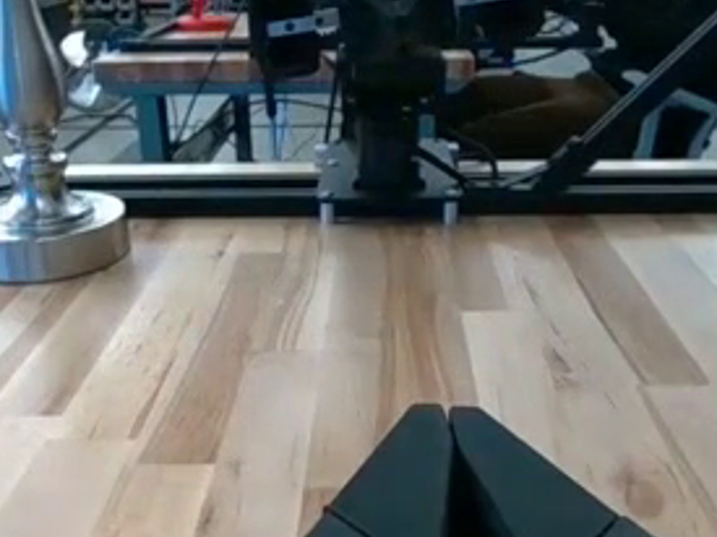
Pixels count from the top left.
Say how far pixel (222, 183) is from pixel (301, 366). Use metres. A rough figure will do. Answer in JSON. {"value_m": 0.33}
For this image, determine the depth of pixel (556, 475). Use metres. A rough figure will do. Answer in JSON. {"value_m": 0.08}
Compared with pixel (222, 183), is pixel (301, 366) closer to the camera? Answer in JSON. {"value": true}
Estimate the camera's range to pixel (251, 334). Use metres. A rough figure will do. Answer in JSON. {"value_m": 0.50}
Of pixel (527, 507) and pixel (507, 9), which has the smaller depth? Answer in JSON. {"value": "pixel (527, 507)"}
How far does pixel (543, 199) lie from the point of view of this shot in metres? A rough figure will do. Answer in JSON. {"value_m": 0.70}
